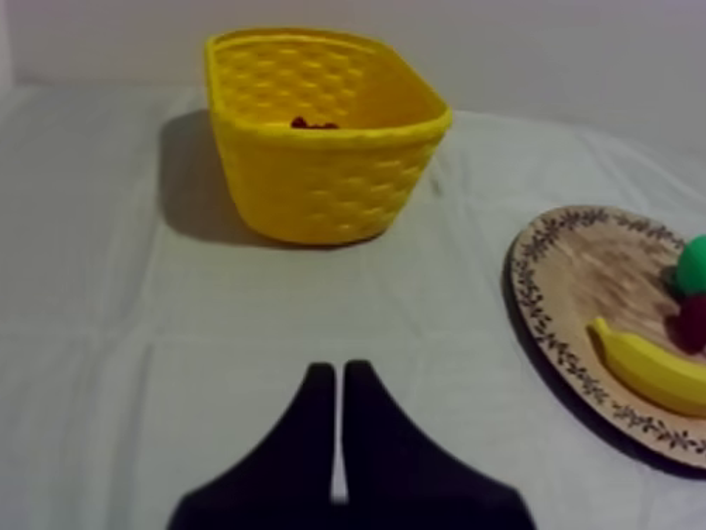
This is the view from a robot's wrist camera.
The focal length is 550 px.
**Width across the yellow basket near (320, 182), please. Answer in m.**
The physical width of the yellow basket near (320, 182) comes out to 0.169 m.

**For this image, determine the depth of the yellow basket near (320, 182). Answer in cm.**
The z-distance from the camera to the yellow basket near (320, 182) is 39.0 cm.

